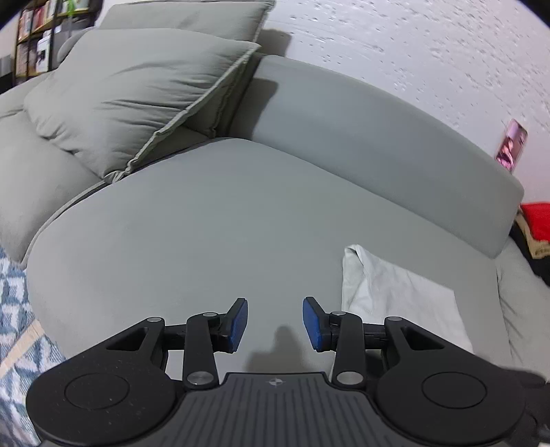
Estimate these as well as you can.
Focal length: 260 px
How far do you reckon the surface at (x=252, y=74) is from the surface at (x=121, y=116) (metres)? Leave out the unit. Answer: 0.414
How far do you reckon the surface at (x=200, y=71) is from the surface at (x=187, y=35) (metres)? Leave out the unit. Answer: 0.163
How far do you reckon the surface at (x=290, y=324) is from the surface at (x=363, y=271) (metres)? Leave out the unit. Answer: 0.138
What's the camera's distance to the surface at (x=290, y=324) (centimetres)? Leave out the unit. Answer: 24.4
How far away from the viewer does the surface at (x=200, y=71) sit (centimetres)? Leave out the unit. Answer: 46.1
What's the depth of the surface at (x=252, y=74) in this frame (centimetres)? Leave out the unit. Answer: 63.2
